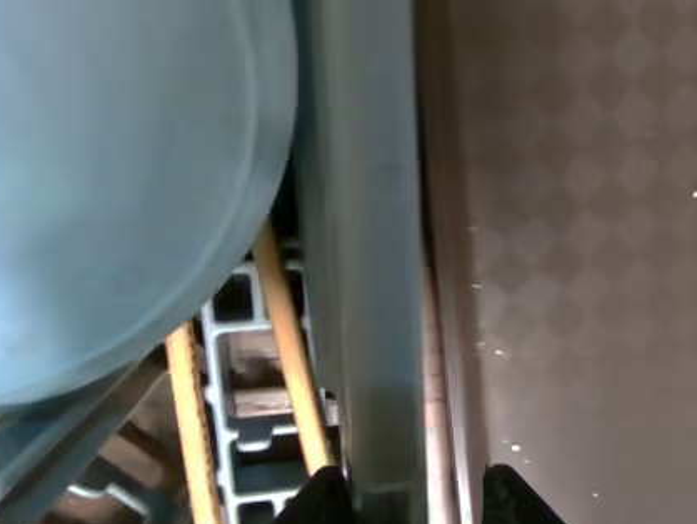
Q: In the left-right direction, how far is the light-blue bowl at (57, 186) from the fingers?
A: 0.043 meters to the left
